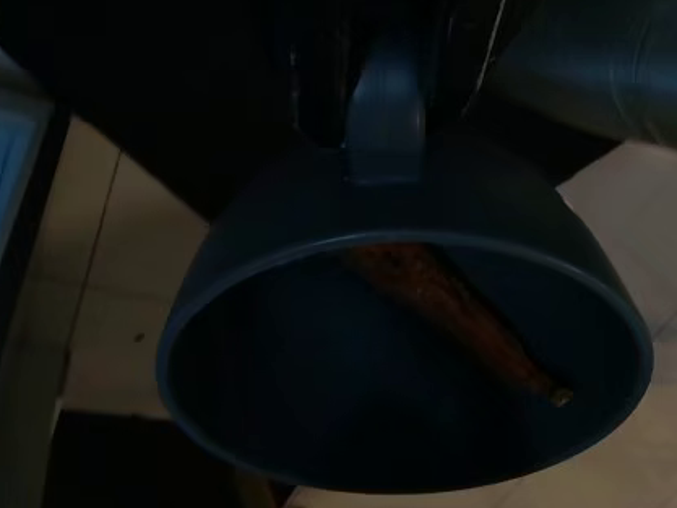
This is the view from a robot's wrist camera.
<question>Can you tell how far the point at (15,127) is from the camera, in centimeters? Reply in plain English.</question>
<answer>The distance from the camera to the point at (15,127) is 74 centimeters.</answer>
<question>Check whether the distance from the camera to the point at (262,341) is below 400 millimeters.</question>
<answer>yep</answer>
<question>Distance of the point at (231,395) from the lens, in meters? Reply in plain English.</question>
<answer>The distance between the lens and the point at (231,395) is 0.14 meters.</answer>
